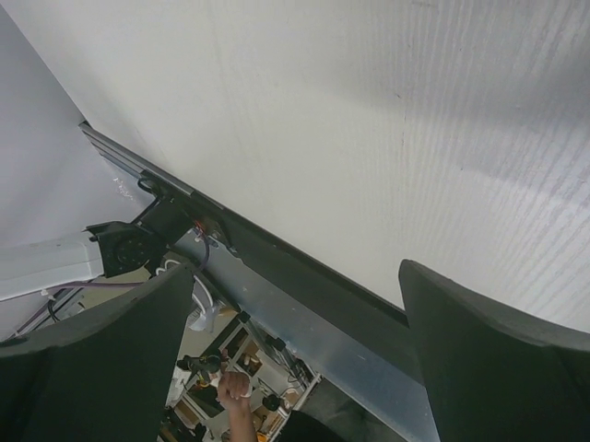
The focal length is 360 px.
In camera coordinates, point (335,52) has a depth of 18.2 cm.
Between point (504,51) and point (92,217), the one more in the foreground is point (504,51).
Of point (6,190) and point (204,64), the more distant from the viewpoint is point (6,190).
A string stretched from point (441,156) to point (335,52) would measure 7.6 cm.
Point (33,168) sits 66.6 cm from the camera.
